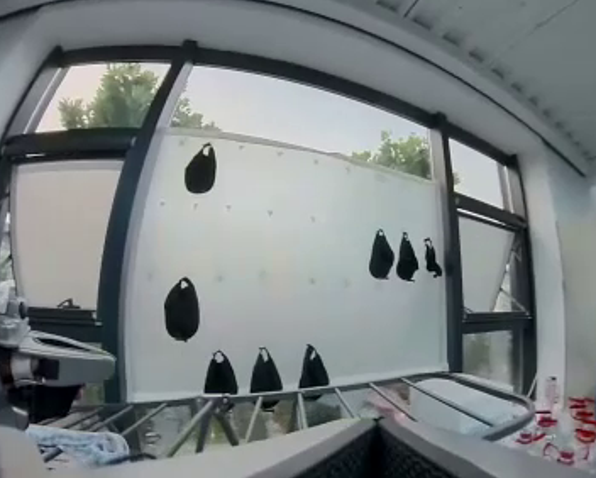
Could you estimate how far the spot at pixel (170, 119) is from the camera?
132.0 cm
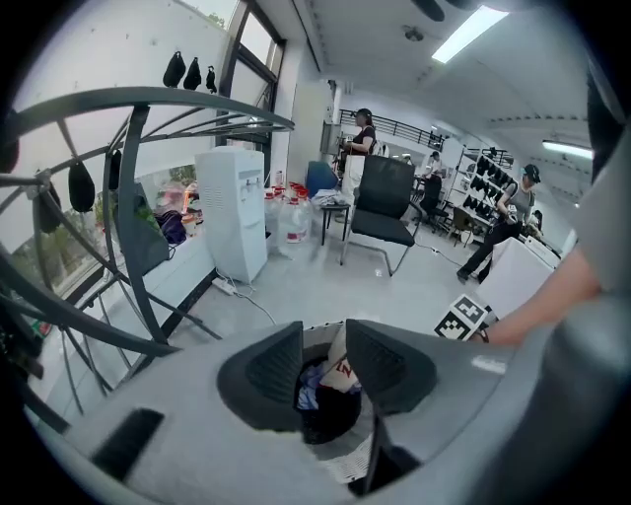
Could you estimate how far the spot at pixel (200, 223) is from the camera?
83.2 cm
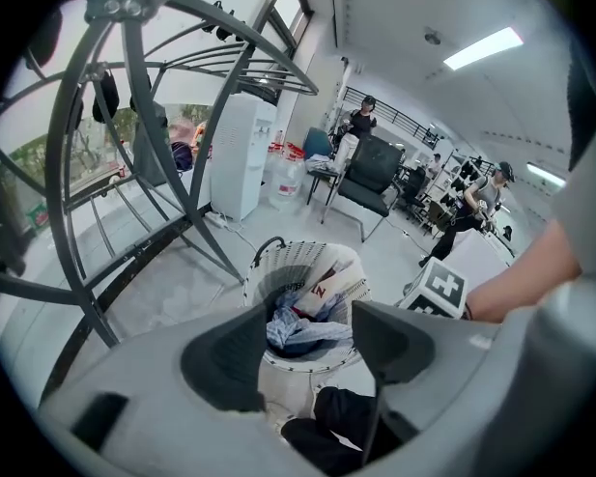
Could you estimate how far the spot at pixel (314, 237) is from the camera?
126.5 cm
